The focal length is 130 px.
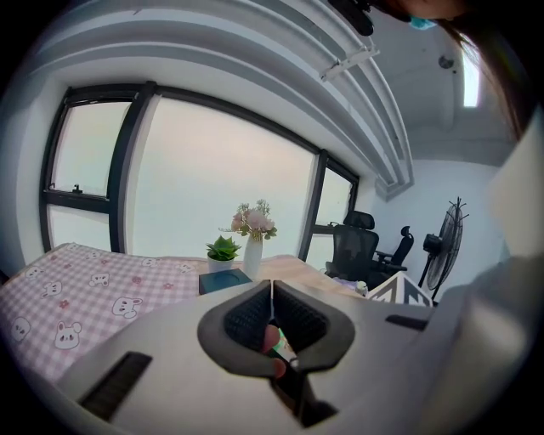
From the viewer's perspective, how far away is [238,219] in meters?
0.469

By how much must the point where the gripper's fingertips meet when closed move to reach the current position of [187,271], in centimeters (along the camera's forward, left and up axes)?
(34.4, 35.6, -17.2)

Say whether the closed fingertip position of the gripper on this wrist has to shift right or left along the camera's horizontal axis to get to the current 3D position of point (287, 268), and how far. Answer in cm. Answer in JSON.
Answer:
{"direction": "right", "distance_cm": 8.4}

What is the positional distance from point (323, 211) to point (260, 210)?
4.001 feet

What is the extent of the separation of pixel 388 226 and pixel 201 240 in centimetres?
304.1

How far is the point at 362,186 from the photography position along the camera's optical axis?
5.547 ft

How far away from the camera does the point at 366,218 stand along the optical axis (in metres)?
1.187

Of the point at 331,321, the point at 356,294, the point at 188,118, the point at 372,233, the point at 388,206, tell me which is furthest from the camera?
the point at 388,206

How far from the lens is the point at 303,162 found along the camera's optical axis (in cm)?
126.5

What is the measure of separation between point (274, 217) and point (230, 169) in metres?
0.575

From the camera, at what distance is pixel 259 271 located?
60.5cm

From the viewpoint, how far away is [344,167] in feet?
4.941

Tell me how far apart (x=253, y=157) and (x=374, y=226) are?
138.3 centimetres

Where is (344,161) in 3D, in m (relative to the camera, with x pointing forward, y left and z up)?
(1.412, -0.917, 0.695)

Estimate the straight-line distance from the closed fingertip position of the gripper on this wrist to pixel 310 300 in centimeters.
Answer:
4.5

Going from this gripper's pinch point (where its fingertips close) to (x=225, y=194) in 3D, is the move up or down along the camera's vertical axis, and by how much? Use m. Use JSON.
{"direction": "up", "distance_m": 0.233}

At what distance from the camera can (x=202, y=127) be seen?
77.6 cm

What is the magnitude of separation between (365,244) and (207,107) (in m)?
1.906

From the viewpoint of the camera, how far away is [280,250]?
1.319 meters

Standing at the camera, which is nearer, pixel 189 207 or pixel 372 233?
pixel 189 207

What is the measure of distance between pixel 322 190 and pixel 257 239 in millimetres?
1200

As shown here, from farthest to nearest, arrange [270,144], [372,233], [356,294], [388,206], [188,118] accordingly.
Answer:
[388,206], [372,233], [270,144], [188,118], [356,294]

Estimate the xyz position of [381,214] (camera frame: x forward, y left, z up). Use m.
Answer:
(2.025, -2.102, 0.050)

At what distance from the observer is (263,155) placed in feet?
3.426

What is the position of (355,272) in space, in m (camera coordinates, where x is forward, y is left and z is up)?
(1.127, -0.868, -0.570)

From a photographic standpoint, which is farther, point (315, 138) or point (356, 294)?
point (315, 138)

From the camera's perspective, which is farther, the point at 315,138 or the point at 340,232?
the point at 340,232
